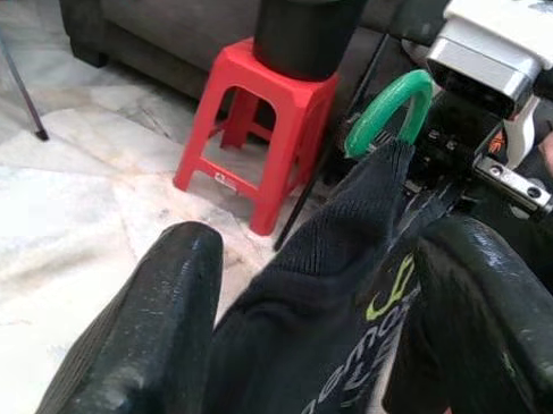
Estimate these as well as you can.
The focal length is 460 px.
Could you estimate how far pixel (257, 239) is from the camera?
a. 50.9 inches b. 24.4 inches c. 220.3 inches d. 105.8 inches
a
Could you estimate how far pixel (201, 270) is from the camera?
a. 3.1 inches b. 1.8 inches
a
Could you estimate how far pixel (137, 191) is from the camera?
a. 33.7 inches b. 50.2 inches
b
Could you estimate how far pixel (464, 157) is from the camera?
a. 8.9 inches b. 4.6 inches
a
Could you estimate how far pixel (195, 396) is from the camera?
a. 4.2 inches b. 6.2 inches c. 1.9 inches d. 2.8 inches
d
